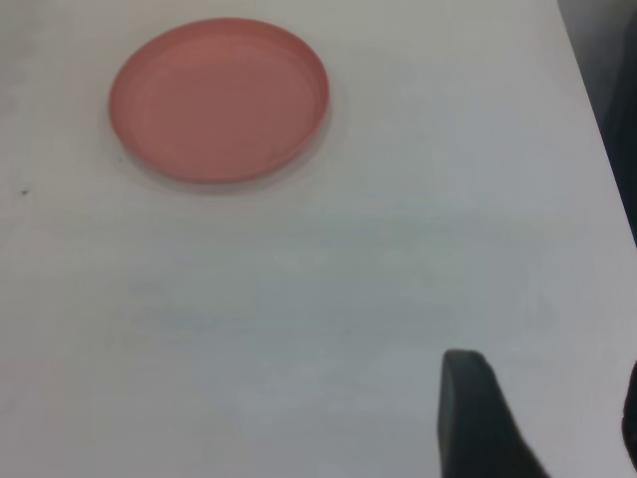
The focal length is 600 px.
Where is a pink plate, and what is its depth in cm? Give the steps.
Pixel: (220, 100)
Opposite edges: (109, 100), (328, 100)
Size in the image = 328 - 109 = 219 px
Real size ≈ 20.7 cm
Distance = focal length · real size / size in the image = 600 · 20.7 / 219 = 56.7 cm
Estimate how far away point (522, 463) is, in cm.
8.6
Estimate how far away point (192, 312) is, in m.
0.471
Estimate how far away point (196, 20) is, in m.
0.653
